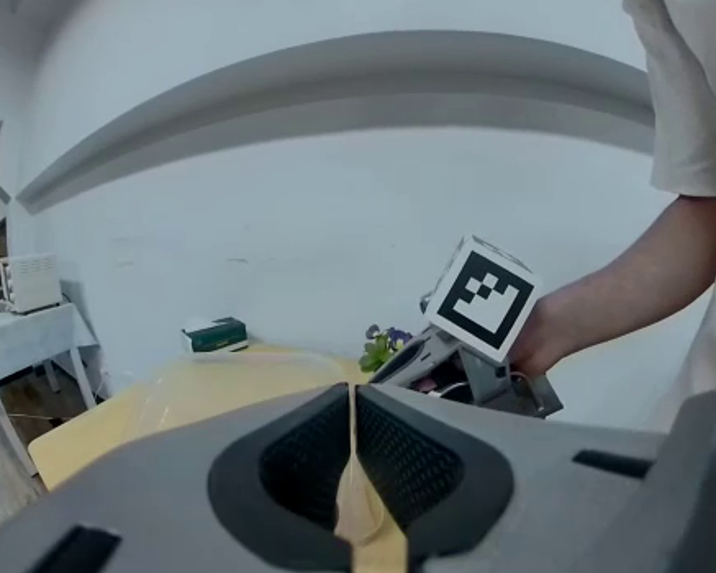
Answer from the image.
How far back from the lens is the point at <387, 293>?
[A] 22 centimetres
[B] 13 centimetres
[C] 37 centimetres
[D] 62 centimetres
Answer: [D]
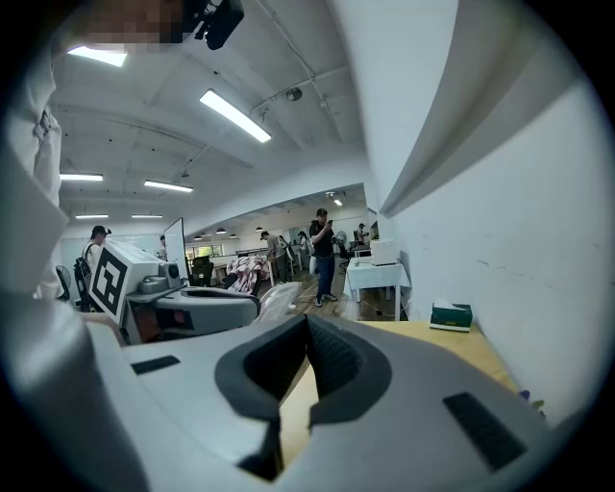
How far back from the lens is the point at <205, 163>?
[A] 613 centimetres
[B] 1214 centimetres
[C] 156 centimetres
[D] 310 centimetres
Answer: [D]
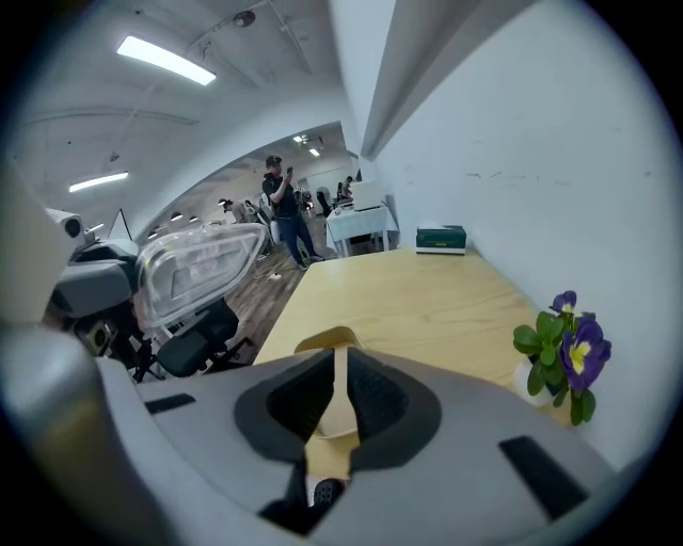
How far back from the lens is the point at <467, 153>?
[A] 53 centimetres
[B] 35 centimetres
Answer: [B]
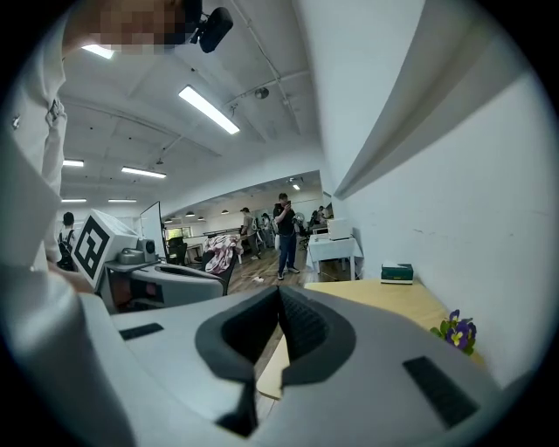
How far back from the lens is the point at <197, 246>?
[A] 368 centimetres
[B] 195 centimetres
Answer: [A]
